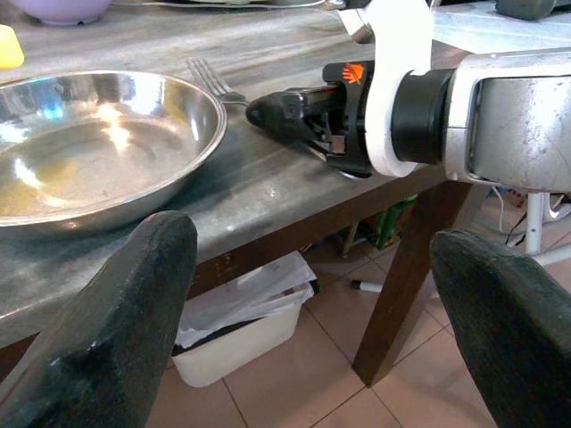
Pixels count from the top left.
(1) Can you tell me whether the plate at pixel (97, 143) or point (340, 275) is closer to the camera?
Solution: plate at pixel (97, 143)
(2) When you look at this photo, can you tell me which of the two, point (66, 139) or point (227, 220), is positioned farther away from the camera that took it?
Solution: point (66, 139)
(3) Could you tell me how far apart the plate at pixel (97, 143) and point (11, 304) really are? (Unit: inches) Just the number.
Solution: 4.6
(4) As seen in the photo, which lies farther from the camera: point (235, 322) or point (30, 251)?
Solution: point (235, 322)
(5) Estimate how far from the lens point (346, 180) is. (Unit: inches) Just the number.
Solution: 8.6
